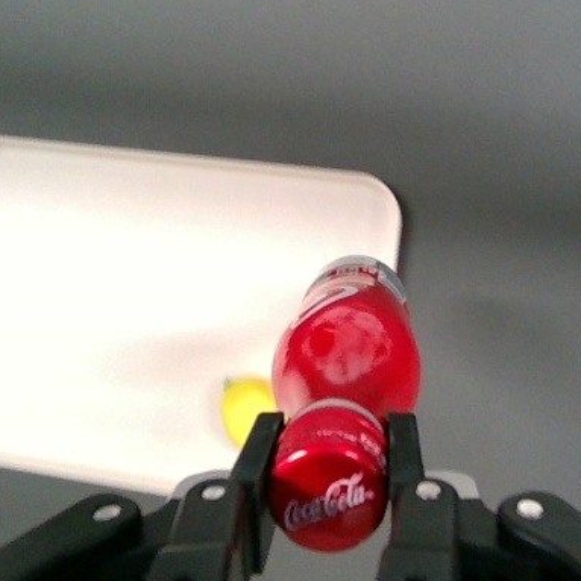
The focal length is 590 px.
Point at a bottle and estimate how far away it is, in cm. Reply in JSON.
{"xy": [345, 352], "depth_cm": 17.6}
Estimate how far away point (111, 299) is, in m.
0.476
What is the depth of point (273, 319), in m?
0.462
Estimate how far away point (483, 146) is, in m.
0.453
